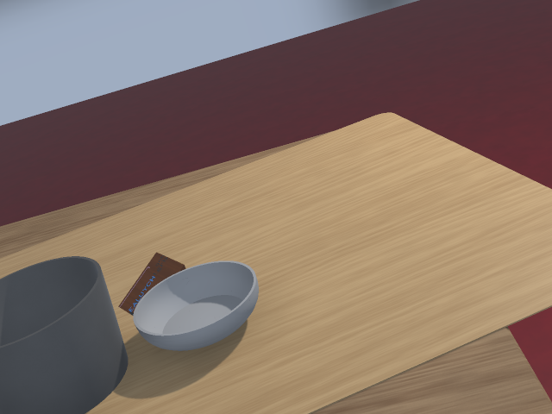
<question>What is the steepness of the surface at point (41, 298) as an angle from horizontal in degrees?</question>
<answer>84</answer>
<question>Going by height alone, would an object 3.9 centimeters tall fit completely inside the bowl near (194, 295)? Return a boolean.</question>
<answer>False</answer>
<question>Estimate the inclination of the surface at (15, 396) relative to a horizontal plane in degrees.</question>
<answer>83</answer>
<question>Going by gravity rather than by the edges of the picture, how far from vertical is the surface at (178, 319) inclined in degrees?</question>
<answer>90</answer>
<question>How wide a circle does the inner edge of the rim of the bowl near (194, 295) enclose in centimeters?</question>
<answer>9.1</answer>
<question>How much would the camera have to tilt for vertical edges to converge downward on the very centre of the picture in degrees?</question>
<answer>67</answer>
